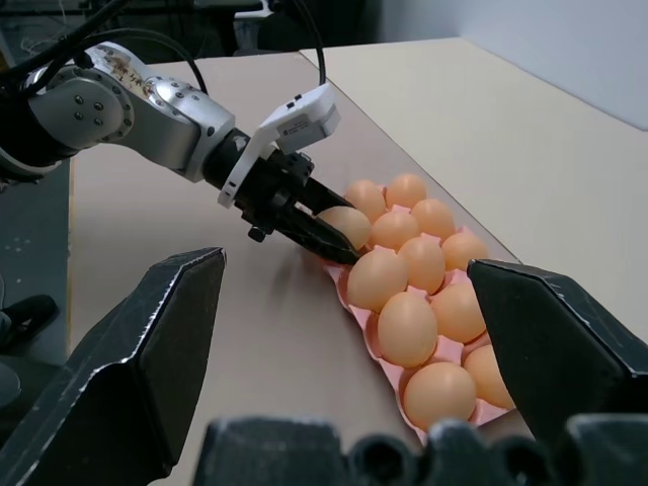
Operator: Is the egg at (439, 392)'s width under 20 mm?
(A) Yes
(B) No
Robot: B
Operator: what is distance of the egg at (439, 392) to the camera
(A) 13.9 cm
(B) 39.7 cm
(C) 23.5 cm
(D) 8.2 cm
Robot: C
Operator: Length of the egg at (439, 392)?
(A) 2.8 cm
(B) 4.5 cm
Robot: B
